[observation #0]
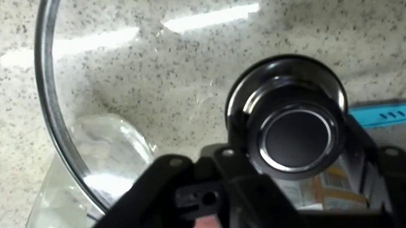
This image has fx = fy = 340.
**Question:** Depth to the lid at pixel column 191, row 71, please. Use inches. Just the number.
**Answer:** 11.4

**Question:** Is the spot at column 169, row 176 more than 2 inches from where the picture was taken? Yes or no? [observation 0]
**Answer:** yes

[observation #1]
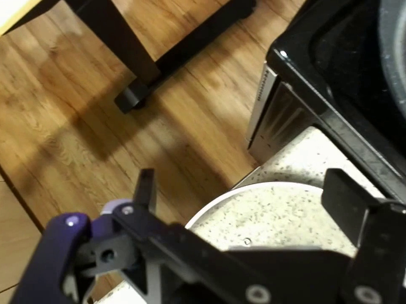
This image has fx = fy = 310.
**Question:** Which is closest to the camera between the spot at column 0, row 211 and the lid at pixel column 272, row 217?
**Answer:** lid at pixel column 272, row 217

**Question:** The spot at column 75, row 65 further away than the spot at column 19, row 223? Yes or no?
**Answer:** yes

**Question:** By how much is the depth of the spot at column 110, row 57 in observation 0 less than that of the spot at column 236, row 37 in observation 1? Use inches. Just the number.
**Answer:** 37.7

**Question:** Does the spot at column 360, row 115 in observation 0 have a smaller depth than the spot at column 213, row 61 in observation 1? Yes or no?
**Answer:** yes

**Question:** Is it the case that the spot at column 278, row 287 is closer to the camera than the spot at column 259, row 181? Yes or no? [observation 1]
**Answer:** yes

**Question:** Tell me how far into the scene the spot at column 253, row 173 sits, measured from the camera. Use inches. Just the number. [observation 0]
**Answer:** 4.4

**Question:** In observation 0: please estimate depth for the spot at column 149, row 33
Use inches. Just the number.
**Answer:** 10.5

